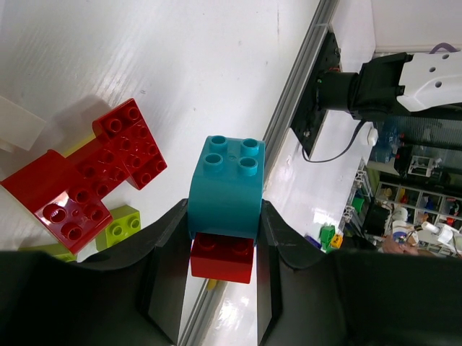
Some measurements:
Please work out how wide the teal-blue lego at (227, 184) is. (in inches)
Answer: 1.2
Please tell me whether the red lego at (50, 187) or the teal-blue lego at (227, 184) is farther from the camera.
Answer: red lego
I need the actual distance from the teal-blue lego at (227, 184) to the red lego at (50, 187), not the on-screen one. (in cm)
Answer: 10.2
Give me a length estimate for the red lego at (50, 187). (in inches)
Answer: 2.2
